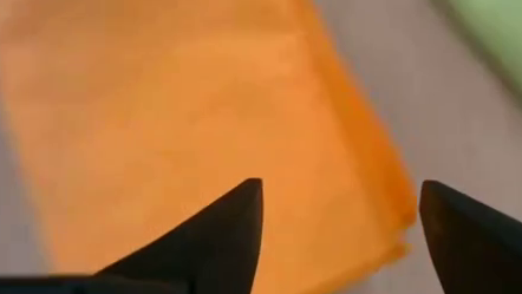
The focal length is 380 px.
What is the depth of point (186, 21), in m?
0.22
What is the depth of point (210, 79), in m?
0.21
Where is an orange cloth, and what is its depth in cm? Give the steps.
Position in the image: (175, 87)
Edges: (27, 187), (352, 84)
Size in pixels = sqrt((352 - 27)^2 + (187 - 84)^2) = 341 px
Real size: about 17.2 cm
Distance from the camera = focal length * real size / size in pixels = 380 * 17.2 / 341 = 19.2 cm
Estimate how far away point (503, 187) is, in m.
0.22
